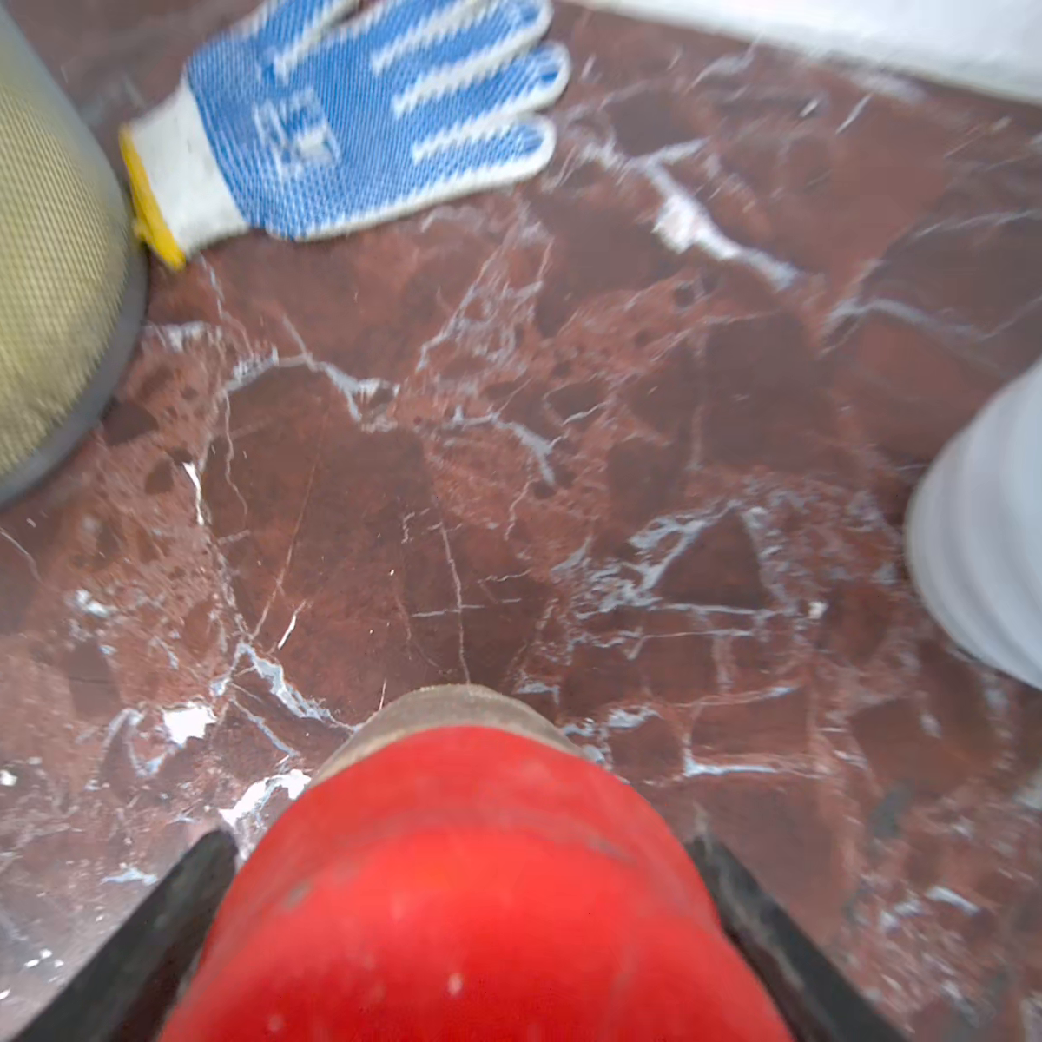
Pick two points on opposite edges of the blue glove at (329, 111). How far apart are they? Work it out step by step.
Actual size ~ 21.7 cm
Opposite edges: (124, 155), (568, 62)
Apparent size = sqrt((568 - 124)**2 + (155 - 62)**2) = 454 px
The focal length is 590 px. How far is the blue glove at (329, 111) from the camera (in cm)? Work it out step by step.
Depth = focal length * actual size / apparent size = 590 * 21.7 / 454 = 28.2 cm
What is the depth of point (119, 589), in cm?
25.3
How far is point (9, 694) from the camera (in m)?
0.248
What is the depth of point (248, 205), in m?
0.277
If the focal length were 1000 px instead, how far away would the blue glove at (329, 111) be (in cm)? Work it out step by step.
Depth = focal length * actual size / apparent size = 1000 * 21.7 / 454 = 47.8 cm
